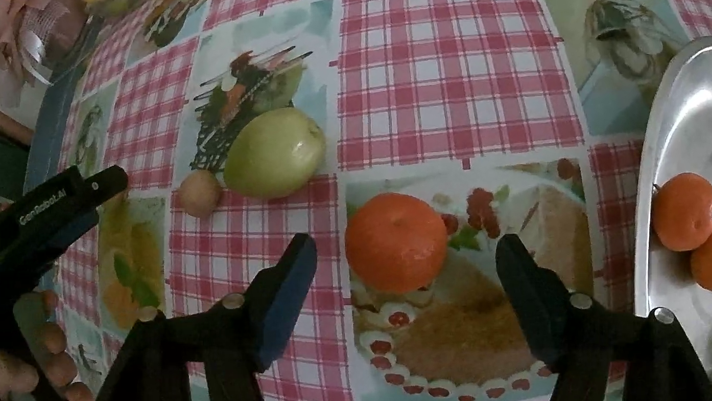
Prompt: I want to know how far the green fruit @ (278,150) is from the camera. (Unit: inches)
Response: 4.8

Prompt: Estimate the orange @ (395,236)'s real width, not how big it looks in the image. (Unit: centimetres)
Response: 3.7

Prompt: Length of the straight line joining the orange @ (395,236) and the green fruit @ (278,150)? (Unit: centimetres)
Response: 5.8

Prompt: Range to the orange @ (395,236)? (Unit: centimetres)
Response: 10.6

